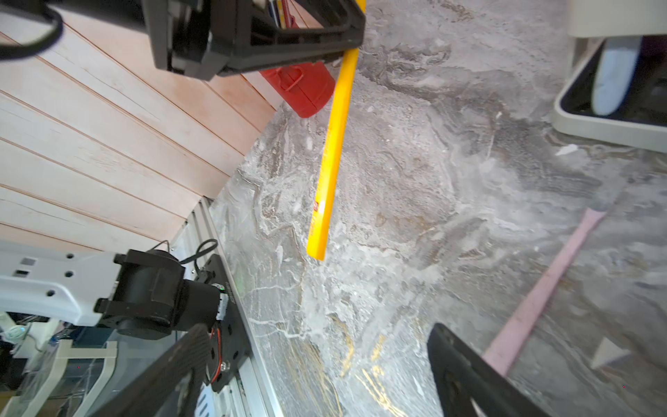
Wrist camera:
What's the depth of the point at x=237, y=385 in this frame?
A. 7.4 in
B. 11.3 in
B
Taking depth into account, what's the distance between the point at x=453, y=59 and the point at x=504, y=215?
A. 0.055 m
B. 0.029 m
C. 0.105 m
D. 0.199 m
D
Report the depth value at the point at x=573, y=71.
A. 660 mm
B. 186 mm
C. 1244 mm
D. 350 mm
B
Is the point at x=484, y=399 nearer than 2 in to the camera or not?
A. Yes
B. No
B
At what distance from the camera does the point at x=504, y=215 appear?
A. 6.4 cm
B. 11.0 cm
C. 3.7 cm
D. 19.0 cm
D
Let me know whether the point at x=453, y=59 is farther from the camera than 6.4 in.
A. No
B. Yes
B
